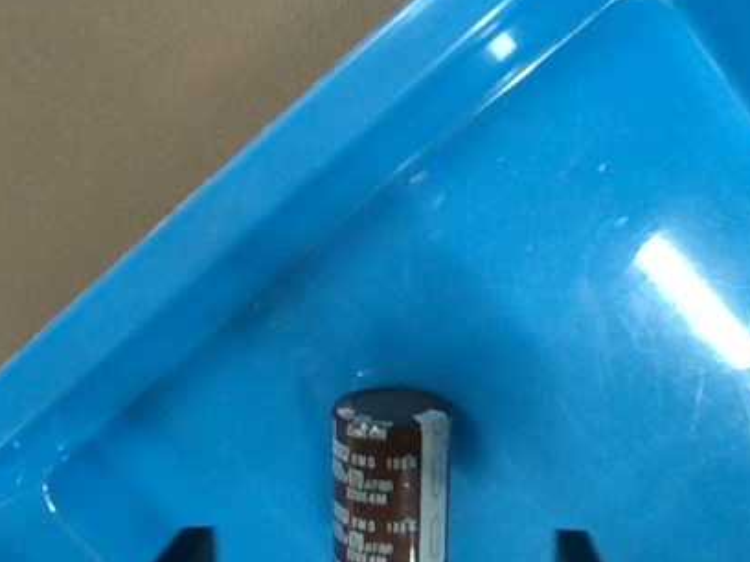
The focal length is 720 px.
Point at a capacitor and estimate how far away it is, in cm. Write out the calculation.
Position in the image: (388, 493)
Endpoints: (334, 494), (448, 497)
Size in the image = sqrt((448 - 334)^2 + (497 - 494)^2) = 114 px
Actual size ≈ 2.7 cm
Distance from the camera = focal length * actual size / size in the image = 720 * 2.7 / 114 = 17.1 cm
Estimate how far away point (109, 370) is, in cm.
16.6
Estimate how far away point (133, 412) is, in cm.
19.5
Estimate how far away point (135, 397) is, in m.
0.193
